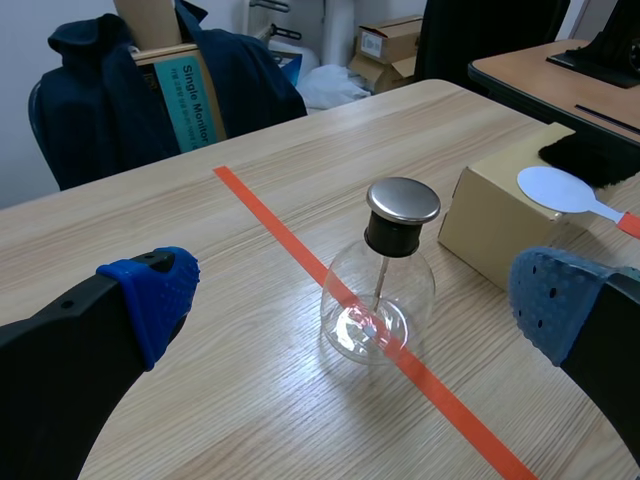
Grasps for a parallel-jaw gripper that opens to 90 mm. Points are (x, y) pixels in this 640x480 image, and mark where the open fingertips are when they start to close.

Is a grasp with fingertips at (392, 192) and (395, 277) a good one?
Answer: Yes

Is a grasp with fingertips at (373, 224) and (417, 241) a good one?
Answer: No

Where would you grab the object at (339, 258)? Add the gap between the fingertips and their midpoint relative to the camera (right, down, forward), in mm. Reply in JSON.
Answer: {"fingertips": [[341, 211], [453, 256]], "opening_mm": 85, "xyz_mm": [51, -11, 279]}

